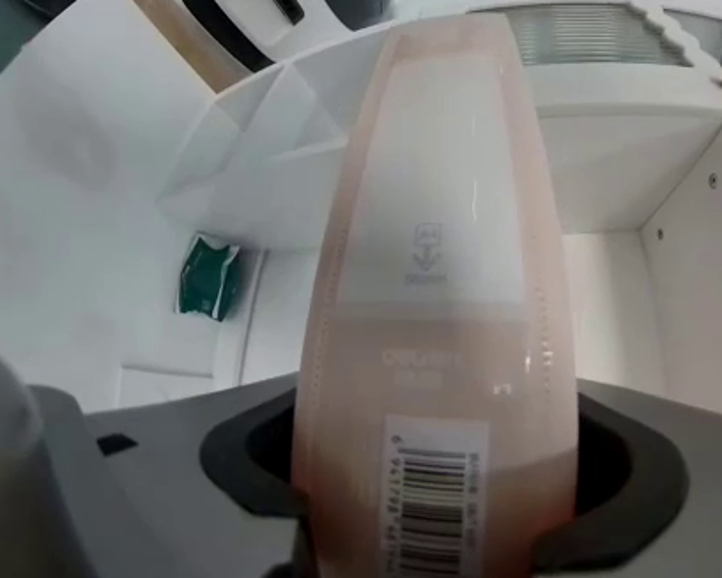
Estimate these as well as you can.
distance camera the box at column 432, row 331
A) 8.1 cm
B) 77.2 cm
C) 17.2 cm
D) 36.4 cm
A) 8.1 cm
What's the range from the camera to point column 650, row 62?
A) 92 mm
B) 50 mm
A) 92 mm
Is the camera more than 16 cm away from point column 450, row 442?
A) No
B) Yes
A) No
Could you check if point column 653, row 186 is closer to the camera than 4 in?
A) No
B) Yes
A) No
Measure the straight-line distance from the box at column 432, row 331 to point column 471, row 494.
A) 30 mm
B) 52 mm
B) 52 mm
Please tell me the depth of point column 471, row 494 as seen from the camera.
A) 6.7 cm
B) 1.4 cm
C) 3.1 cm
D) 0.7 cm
A) 6.7 cm
